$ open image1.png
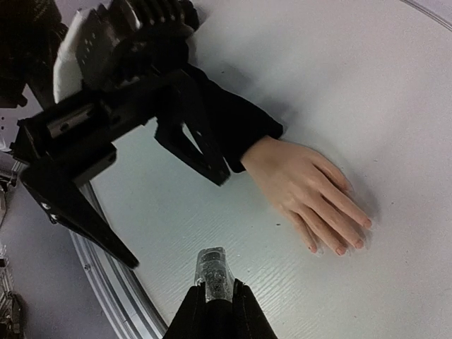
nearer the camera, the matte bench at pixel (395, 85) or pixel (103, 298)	the matte bench at pixel (395, 85)
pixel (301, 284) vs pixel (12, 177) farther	pixel (12, 177)
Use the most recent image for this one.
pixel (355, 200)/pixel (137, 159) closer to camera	pixel (355, 200)
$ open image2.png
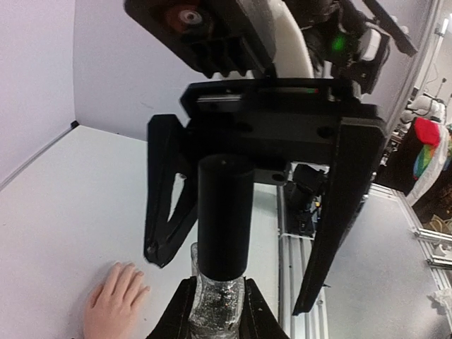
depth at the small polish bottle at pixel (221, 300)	6.9 cm
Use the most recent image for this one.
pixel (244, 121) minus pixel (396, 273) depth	-34.7 cm
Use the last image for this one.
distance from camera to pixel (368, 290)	42.5 cm
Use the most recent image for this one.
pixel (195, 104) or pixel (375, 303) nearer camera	pixel (195, 104)
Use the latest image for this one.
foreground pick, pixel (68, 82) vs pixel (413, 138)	pixel (68, 82)
